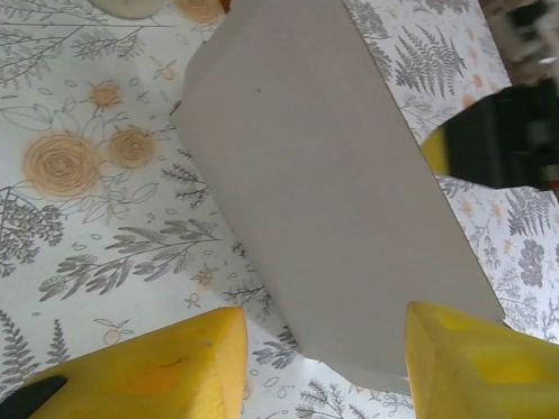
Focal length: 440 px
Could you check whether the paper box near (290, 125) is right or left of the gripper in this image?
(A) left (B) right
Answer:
(A)
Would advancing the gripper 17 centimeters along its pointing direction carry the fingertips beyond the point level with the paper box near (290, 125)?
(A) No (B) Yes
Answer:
(B)
